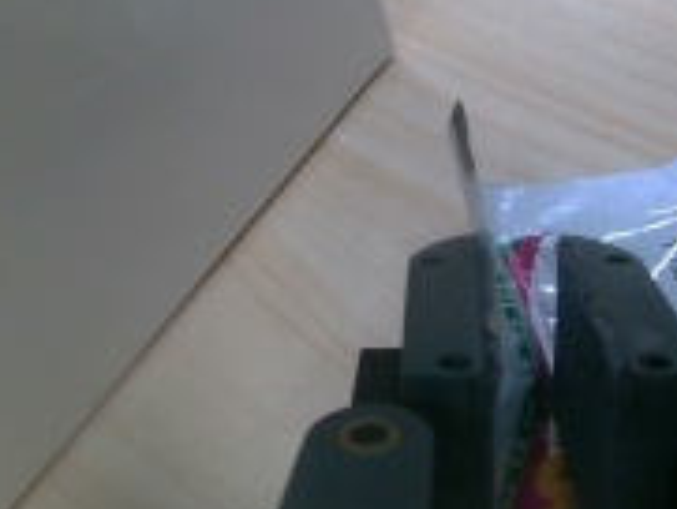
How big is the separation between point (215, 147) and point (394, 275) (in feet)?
0.111

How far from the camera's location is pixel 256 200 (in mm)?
141

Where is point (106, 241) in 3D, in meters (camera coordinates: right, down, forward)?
(-0.032, -0.002, 0.120)

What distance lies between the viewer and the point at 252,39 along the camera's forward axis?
0.411 ft

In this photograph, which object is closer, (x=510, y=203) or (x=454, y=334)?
(x=454, y=334)

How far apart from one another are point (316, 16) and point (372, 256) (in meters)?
0.040

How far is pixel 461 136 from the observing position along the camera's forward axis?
0.137 m

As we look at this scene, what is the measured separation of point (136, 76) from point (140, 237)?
0.024m

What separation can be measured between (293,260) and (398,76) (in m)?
0.042

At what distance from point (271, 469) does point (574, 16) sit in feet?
0.318

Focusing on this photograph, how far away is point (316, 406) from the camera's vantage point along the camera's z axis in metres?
0.122

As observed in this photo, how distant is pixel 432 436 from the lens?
0.069 meters

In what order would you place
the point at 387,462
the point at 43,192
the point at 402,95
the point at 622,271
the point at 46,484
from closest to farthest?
1. the point at 387,462
2. the point at 622,271
3. the point at 43,192
4. the point at 46,484
5. the point at 402,95

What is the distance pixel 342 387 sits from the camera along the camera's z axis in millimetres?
123

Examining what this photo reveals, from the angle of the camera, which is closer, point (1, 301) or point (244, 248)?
point (1, 301)

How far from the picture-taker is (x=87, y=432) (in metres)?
0.132

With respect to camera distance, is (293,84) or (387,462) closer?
(387,462)

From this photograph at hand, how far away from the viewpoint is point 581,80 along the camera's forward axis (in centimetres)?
14.0

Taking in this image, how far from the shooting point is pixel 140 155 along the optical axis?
0.118 m

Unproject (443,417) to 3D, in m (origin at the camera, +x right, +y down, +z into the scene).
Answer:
(0.010, 0.015, 0.073)

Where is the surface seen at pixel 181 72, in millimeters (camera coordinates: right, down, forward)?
(-21, -25, 118)

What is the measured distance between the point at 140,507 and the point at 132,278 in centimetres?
3.3

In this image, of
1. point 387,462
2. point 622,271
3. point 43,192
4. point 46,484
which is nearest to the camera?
point 387,462
